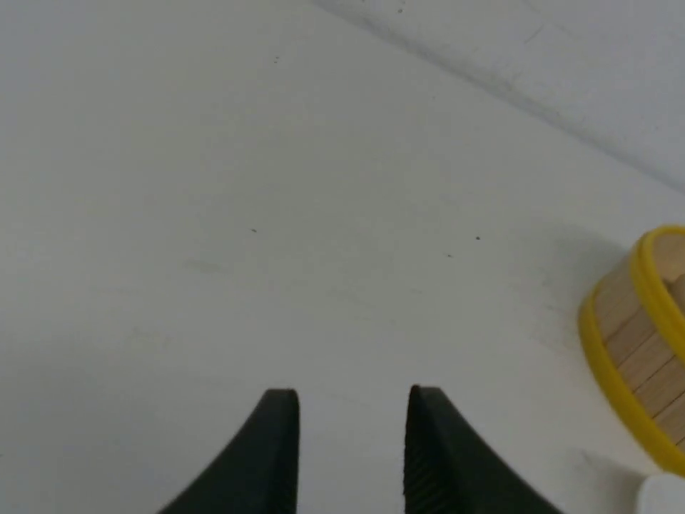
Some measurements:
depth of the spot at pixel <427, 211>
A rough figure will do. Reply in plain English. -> Roughly 452 mm from the viewpoint.
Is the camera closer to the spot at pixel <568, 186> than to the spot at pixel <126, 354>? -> No.
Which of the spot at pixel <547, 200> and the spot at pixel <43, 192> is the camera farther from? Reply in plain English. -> Looks like the spot at pixel <547, 200>.
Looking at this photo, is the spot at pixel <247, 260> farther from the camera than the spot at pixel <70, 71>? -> No.
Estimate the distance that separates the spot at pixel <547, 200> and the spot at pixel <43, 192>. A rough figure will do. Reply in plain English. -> Somewhere around 414 mm.
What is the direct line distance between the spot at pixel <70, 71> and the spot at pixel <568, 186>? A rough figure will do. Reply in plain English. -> Around 439 mm, point to point.
